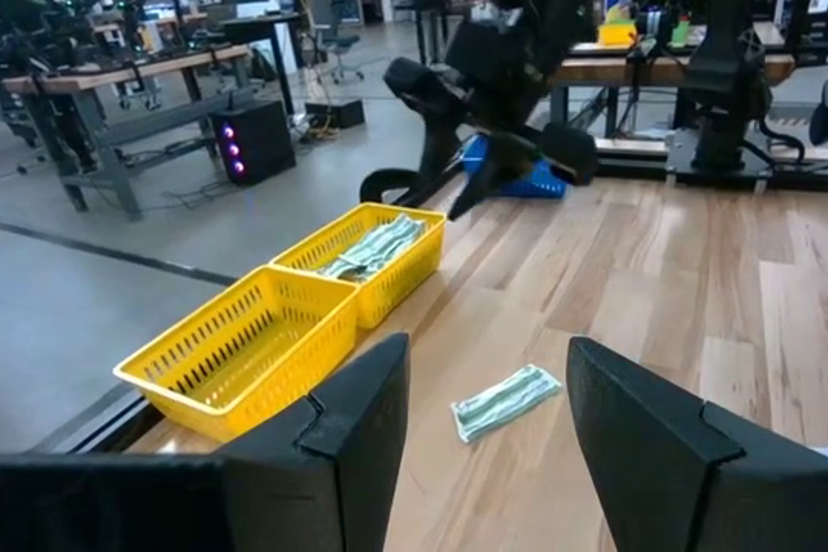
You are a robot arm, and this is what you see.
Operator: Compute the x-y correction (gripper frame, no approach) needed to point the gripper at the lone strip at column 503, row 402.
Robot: 1.1 in right and 6.0 in down
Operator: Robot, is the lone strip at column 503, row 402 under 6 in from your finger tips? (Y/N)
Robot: N
